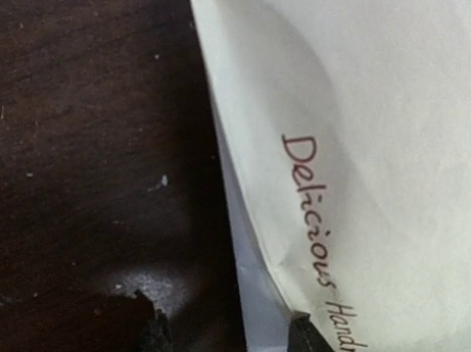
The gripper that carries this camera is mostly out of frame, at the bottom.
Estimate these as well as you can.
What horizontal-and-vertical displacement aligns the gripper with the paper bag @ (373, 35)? Shift it 28 millimetres to the right and 84 millimetres up.
